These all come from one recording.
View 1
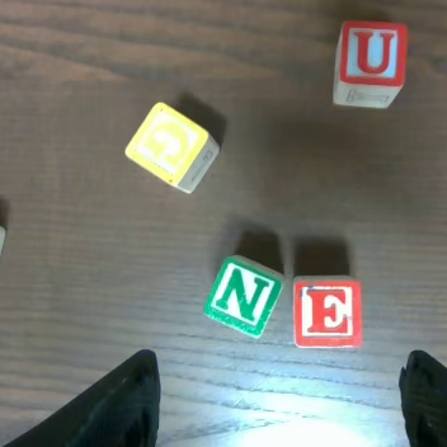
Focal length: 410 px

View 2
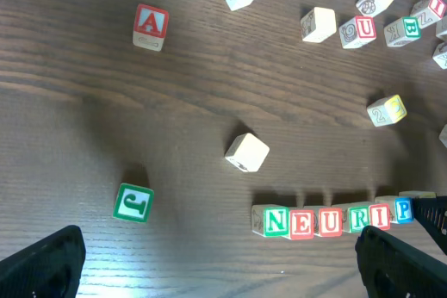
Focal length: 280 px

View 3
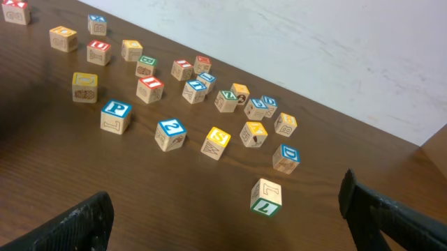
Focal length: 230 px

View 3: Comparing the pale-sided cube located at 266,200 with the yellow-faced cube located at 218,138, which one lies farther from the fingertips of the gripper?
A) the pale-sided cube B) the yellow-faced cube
B

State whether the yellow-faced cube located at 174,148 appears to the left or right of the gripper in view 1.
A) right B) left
B

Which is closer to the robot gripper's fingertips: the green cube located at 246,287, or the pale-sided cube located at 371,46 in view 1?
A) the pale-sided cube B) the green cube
B

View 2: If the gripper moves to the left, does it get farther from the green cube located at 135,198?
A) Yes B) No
B

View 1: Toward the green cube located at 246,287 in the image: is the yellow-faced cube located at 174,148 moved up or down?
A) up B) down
B

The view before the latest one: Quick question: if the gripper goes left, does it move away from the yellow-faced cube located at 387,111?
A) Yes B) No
A

